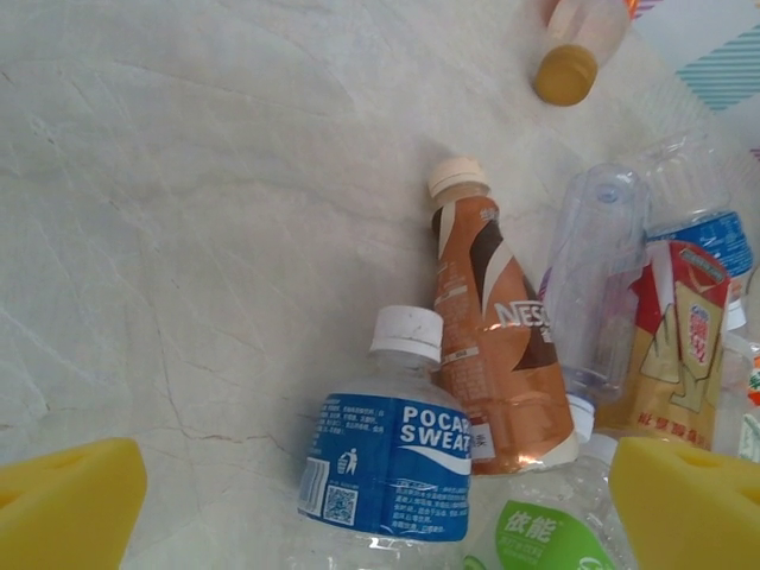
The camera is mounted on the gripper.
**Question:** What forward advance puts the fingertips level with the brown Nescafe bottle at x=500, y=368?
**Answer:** 10.1 centimetres

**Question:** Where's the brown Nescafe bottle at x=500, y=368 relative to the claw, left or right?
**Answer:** Right

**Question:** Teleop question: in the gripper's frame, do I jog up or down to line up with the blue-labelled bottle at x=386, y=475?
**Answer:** Down

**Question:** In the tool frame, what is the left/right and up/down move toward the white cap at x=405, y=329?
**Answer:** Right: 1.3 centimetres and down: 3.1 centimetres

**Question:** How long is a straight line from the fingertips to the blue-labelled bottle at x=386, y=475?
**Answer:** 7.7 centimetres

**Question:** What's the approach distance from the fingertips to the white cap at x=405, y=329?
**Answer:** 10.2 centimetres

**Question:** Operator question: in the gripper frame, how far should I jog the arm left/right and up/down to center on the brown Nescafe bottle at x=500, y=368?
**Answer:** Right: 5.6 centimetres and down: 5.0 centimetres

